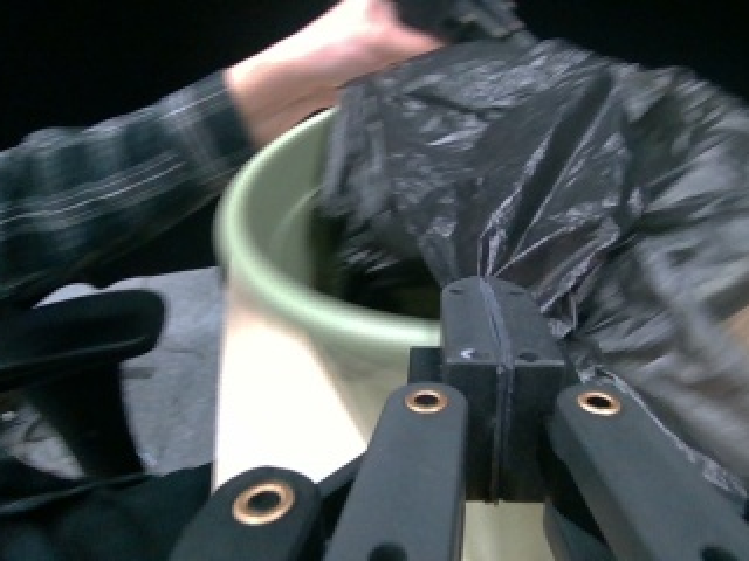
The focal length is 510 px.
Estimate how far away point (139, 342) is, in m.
0.458
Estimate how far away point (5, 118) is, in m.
1.074
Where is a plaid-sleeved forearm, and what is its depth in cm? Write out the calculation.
Location: (45, 204)
Edge pixels: (59, 129), (100, 258)
Span in the image = √((100 − 59)² + (258 − 129)²) = 135 px
True span ≈ 9.5 cm
Distance = focal length × true span ÷ span in the image = 510 × 9.5 ÷ 135 = 35.9 cm
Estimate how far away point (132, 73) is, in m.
1.068
